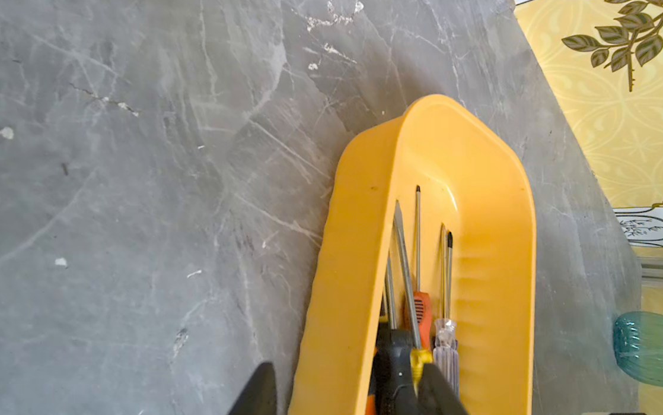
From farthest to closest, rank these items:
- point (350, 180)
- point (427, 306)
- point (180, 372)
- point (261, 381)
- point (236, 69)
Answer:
point (427, 306) > point (350, 180) > point (236, 69) > point (180, 372) > point (261, 381)

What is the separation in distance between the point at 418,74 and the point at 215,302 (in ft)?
0.762

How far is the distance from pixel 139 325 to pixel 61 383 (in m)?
0.031

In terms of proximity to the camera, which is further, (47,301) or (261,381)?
(47,301)

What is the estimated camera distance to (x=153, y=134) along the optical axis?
0.186 m

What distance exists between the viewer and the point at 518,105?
17.66 inches

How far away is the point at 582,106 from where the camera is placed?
0.566m

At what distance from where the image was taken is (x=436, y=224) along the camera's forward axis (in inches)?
12.88

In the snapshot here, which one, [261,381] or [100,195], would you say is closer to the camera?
[261,381]

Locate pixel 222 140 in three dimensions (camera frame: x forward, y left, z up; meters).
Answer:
(0.209, 0.057, 0.034)

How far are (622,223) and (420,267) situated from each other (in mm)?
648

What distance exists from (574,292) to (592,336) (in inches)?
2.97

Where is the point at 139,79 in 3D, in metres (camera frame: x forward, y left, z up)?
(0.182, 0.089, 0.057)

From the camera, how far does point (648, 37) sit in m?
0.451

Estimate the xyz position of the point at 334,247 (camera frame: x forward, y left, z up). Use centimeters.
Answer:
(23.2, -0.2, -2.0)

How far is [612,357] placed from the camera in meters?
0.602

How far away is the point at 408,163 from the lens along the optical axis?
0.999ft

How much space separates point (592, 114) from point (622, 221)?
0.274 meters

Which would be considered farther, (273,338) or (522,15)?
(522,15)

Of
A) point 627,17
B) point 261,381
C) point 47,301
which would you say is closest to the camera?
point 261,381

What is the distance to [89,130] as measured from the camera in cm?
17.0

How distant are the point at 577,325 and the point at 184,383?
20.03 inches

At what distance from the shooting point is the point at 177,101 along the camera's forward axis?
193 mm
